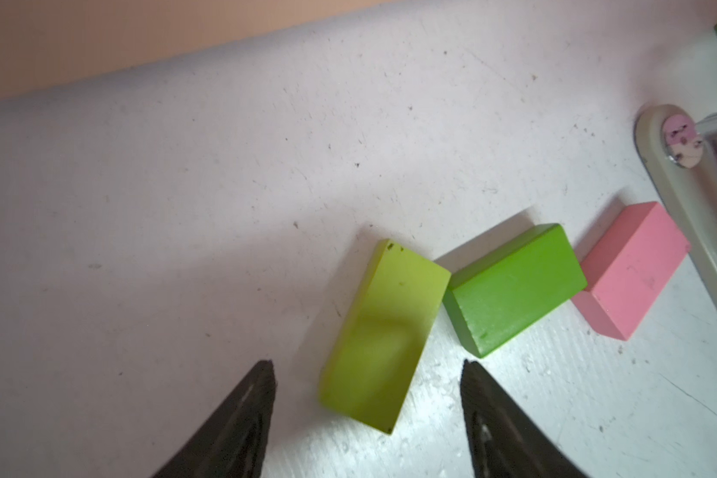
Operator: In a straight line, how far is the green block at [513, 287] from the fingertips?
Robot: 6.8 cm
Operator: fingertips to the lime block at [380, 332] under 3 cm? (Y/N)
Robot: Y
